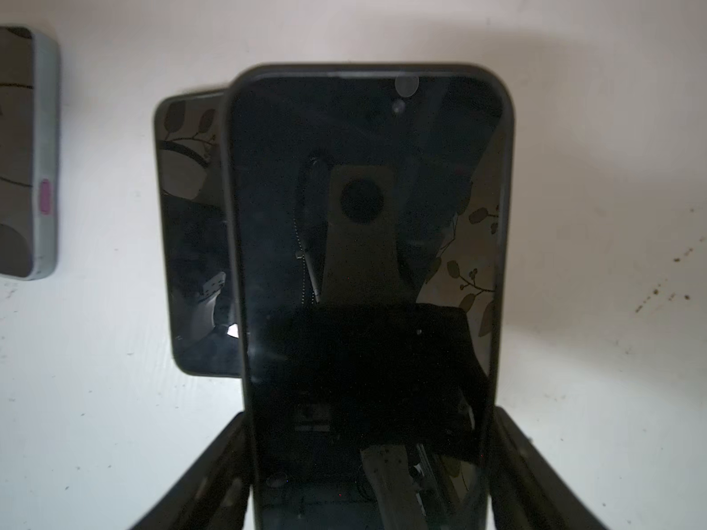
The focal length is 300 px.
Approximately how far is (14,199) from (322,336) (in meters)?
0.244

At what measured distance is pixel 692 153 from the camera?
0.414 ft

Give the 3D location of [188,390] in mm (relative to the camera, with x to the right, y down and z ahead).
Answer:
(-103, 74, 196)

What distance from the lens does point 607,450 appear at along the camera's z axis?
14.4 centimetres

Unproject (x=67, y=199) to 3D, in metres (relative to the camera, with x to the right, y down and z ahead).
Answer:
(-0.187, -0.041, 0.205)

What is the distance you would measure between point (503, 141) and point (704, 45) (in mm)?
139

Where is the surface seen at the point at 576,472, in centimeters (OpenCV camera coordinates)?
(11.2, 9.7, 14.8)

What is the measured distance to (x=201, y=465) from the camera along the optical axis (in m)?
0.072

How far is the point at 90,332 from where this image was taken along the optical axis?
0.686 ft

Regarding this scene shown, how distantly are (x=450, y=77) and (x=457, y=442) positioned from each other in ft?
0.306

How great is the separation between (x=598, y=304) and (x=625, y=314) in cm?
1.2

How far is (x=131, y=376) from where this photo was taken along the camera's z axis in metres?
0.204

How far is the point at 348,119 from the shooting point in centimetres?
7.5

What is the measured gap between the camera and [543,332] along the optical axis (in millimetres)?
146

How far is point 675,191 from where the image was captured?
0.129 meters

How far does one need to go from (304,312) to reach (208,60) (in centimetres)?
16.8

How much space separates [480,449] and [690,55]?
181 mm

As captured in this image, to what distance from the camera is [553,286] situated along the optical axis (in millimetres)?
143

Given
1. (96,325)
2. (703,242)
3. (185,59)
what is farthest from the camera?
(96,325)

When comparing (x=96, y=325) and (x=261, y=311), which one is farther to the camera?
(x=96, y=325)

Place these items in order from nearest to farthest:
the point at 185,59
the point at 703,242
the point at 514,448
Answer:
the point at 514,448 < the point at 703,242 < the point at 185,59

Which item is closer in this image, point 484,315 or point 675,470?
point 484,315

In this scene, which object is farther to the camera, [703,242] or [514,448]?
[703,242]
